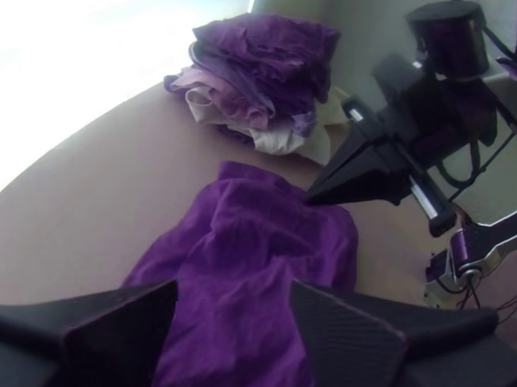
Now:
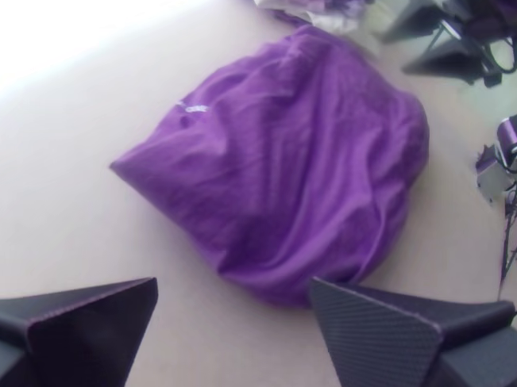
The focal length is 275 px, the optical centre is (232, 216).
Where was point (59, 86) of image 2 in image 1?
[13, 243]
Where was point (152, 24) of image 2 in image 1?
[93, 159]
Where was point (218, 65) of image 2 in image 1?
[154, 223]
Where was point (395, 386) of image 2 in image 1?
on the gripper
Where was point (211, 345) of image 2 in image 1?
out of view
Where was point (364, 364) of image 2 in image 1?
on the gripper
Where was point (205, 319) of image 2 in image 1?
out of view
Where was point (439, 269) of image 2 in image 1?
out of view
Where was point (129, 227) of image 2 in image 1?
out of view
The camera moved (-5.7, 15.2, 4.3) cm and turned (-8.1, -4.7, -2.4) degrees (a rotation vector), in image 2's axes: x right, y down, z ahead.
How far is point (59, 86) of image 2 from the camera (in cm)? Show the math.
In image 1: (13, 243)
Lens distortion: too large to triangulate
Estimated depth ≈ 27.3 cm
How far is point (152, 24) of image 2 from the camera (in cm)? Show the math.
In image 1: (93, 159)
Lens distortion: too large to triangulate
Estimated depth ≈ 34.8 cm
